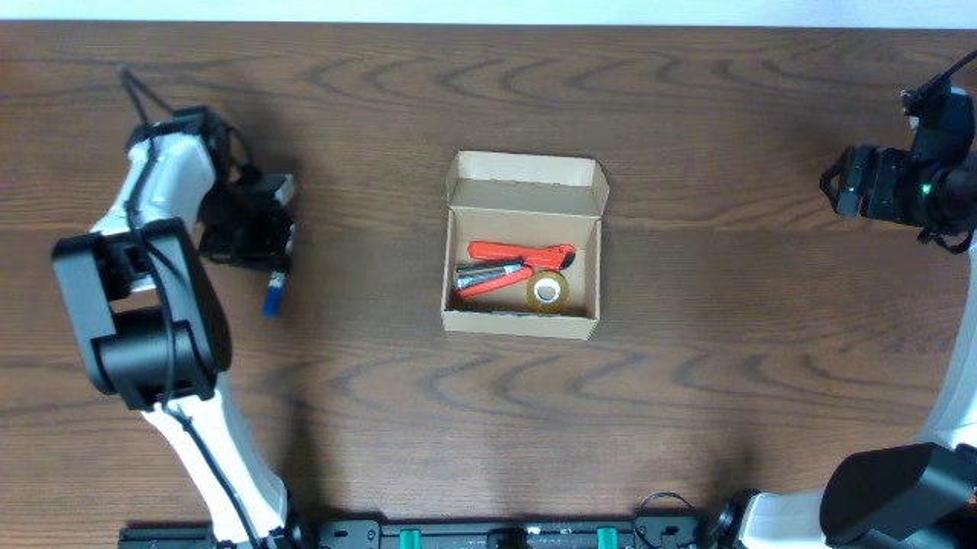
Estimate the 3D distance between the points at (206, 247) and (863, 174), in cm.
72.2
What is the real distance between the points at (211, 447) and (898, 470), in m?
0.51
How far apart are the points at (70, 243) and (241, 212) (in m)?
0.28
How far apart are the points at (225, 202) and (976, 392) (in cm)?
69.3
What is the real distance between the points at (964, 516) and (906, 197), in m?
0.29
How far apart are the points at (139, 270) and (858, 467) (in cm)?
54.7
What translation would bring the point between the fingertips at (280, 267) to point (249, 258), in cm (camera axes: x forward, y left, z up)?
-8.1, 1.3, 1.0
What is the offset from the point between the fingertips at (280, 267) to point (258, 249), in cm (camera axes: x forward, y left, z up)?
-10.3, -0.5, 2.1
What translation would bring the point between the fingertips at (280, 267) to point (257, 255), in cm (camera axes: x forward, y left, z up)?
-10.6, -0.5, 1.3
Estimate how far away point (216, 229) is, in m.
0.80
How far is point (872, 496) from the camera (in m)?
0.44
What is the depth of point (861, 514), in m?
0.45
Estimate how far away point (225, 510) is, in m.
0.63
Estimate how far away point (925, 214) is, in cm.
60.7
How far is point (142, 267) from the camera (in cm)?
54.1
